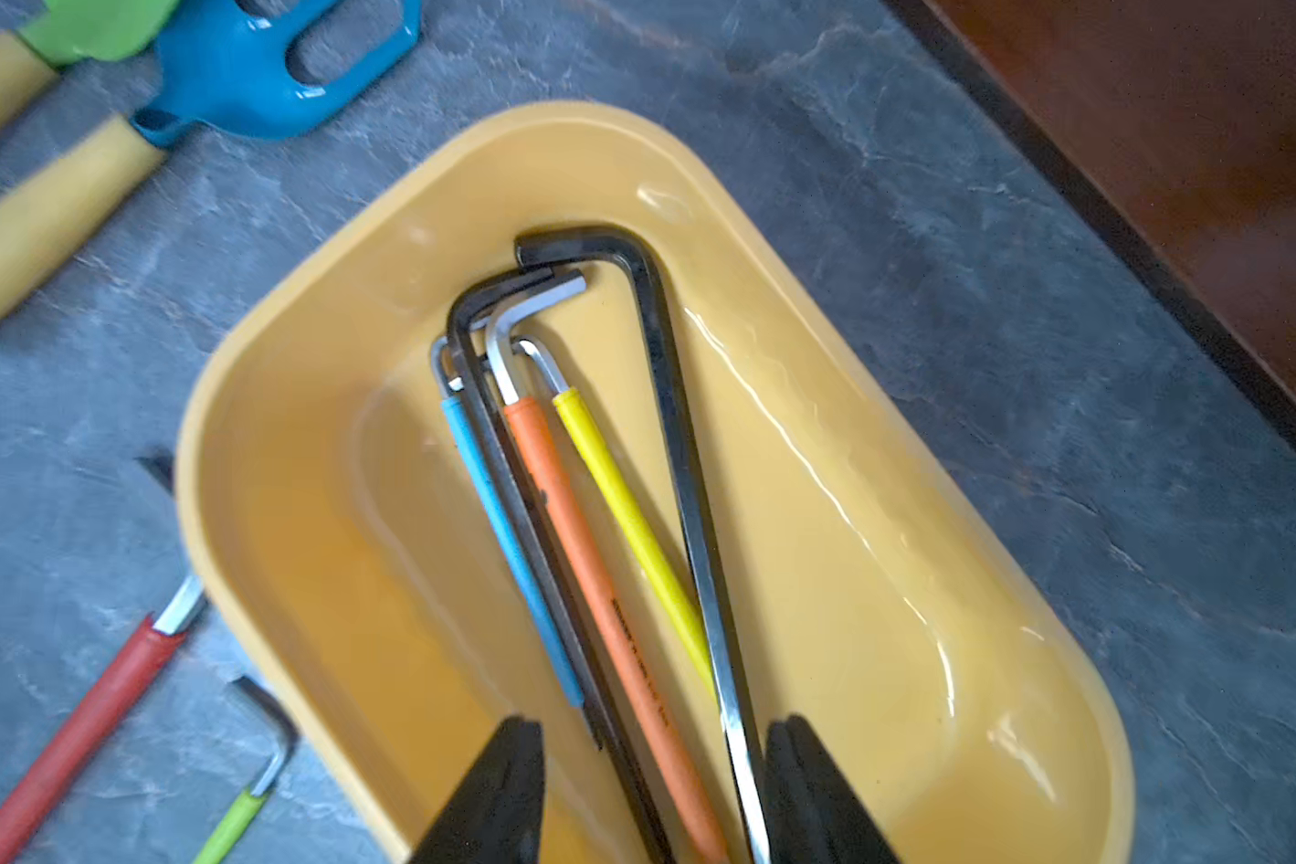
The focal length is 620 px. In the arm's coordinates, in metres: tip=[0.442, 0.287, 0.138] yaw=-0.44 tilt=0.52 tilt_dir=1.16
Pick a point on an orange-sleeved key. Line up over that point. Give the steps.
Orange-sleeved key: at (574, 530)
Where the gripper would land: (653, 591)
Gap right in the picture ≈ -0.027 m
Gap up in the picture ≈ 0.020 m
Picture right, in the arm's axes = (cos(yaw), sin(yaw)) = (cos(-0.44), sin(-0.44)) = (0.905, -0.426)
Picture up, in the arm's axes = (-sin(yaw), cos(yaw)) = (0.426, 0.905)
Move = gap right * picture right + gap up * picture up = -0.027 * (0.905, -0.426) + 0.020 * (0.426, 0.905) = (-0.016, 0.030) m
Target = tip + move = (0.442, 0.287) + (-0.016, 0.030) = (0.426, 0.317) m
Distance to move = sqrt((-0.016)^2 + 0.030^2) = 0.034 m
Lined up to begin with (within 0.02 m)? 0.034 >= 0.02, so no
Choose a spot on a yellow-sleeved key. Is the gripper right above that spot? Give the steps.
Yellow-sleeved key: at (626, 519)
Where the gripper would land: (653, 591)
Gap right in the picture ≈ -0.010 m
Gap up in the picture ≈ 0.023 m
Picture right, in the arm's axes = (cos(yaw), sin(yaw)) = (cos(-0.44), sin(-0.44)) = (0.905, -0.426)
Picture up, in the arm's axes = (-sin(yaw), cos(yaw)) = (0.426, 0.905)
Move = gap right * picture right + gap up * picture up = -0.010 * (0.905, -0.426) + 0.023 * (0.426, 0.905) = (0.001, 0.025) m
Target = tip + move = (0.442, 0.287) + (0.001, 0.025) = (0.443, 0.312) m
Distance to move = sqrt(0.001^2 + 0.025^2) = 0.025 m
Lined up (within 0.02 m)? 0.025 >= 0.02, so no
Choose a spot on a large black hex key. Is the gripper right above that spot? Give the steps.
Large black hex key: at (683, 479)
Where the gripper would land: (653, 591)
Gap right in the picture ≈ 0.010 m
Gap up in the picture ≈ 0.036 m
Picture right, in the arm's axes = (cos(yaw), sin(yaw)) = (cos(-0.44), sin(-0.44)) = (0.905, -0.426)
Picture up, in the arm's axes = (-sin(yaw), cos(yaw)) = (0.426, 0.905)
Move = gap right * picture right + gap up * picture up = 0.010 * (0.905, -0.426) + 0.036 * (0.426, 0.905) = (0.024, 0.028) m
Target = tip + move = (0.442, 0.287) + (0.024, 0.028) = (0.466, 0.315) m
Distance to move = sqrt(0.024^2 + 0.028^2) = 0.037 m
Lined up (within 0.02 m)? 0.037 >= 0.02, so no
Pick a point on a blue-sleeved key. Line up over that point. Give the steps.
Blue-sleeved key: at (506, 540)
Where the gripper would land: (653, 591)
Gap right in the picture ≈ -0.051 m
Gap up in the picture ≈ 0.016 m
Picture right, in the arm's axes = (cos(yaw), sin(yaw)) = (cos(-0.44), sin(-0.44)) = (0.905, -0.426)
Picture up, in the arm's axes = (-sin(yaw), cos(yaw)) = (0.426, 0.905)
Move = gap right * picture right + gap up * picture up = -0.051 * (0.905, -0.426) + 0.016 * (0.426, 0.905) = (-0.039, 0.036) m
Target = tip + move = (0.442, 0.287) + (-0.039, 0.036) = (0.403, 0.323) m
Distance to move = sqrt((-0.039)^2 + 0.036^2) = 0.053 m
Lined up to begin with (within 0.02 m)? 0.053 >= 0.02, so no
